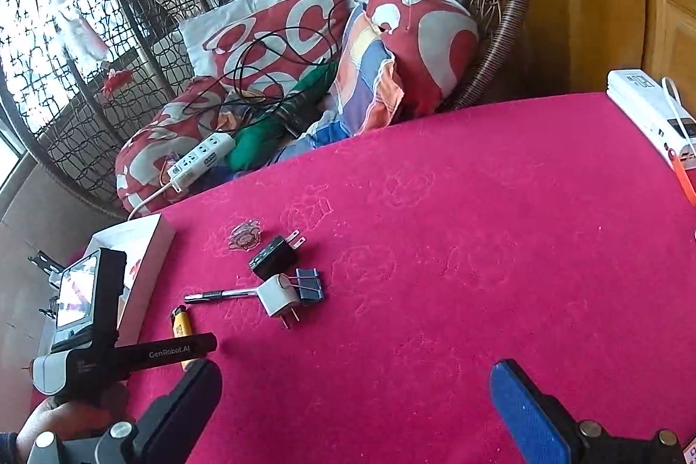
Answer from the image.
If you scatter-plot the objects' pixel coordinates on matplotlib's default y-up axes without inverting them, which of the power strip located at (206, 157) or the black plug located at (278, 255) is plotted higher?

the black plug

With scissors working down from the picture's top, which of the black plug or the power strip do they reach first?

the power strip

